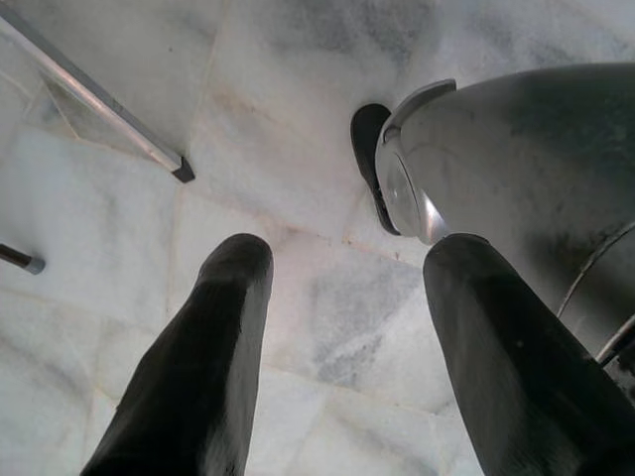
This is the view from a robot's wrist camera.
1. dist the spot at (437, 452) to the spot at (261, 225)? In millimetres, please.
About 503 mm, straight-line.
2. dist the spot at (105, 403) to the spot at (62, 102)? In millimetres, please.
About 513 mm, straight-line.
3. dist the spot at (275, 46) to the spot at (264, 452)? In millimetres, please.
About 676 mm, straight-line.
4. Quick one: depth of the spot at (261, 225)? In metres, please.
I'd estimate 0.609 m.
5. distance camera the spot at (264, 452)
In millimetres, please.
Around 713 mm.
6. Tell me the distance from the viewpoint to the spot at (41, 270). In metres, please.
0.638 m or so.
